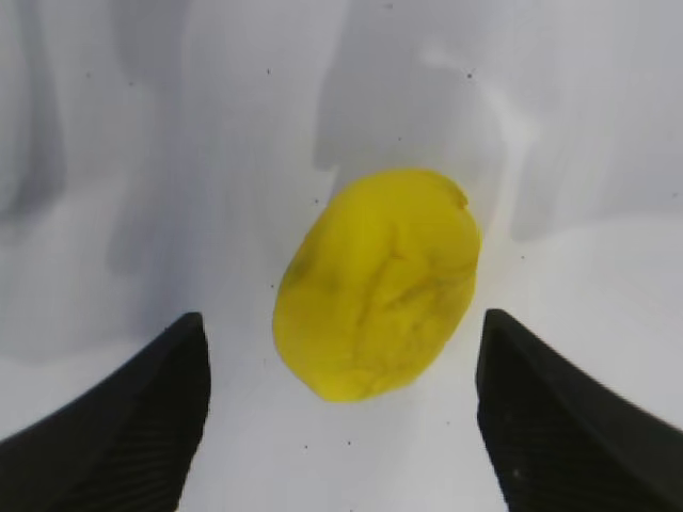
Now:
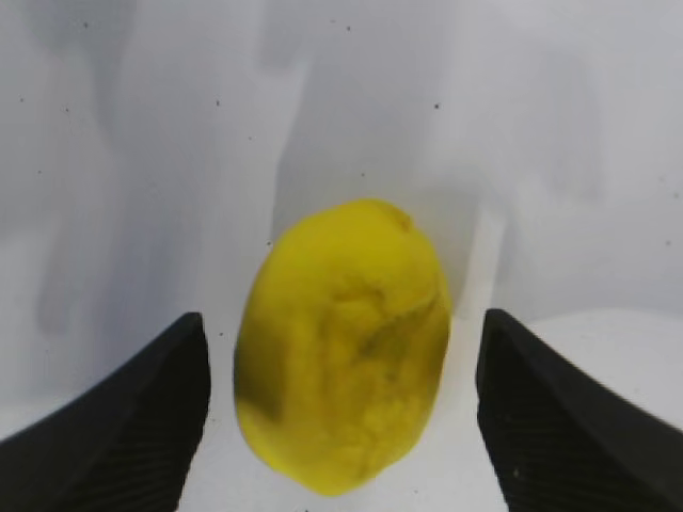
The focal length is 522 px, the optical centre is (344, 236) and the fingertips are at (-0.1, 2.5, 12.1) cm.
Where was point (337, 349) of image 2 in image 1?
[378, 294]
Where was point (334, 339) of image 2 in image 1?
[377, 287]
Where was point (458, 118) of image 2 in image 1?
[489, 88]
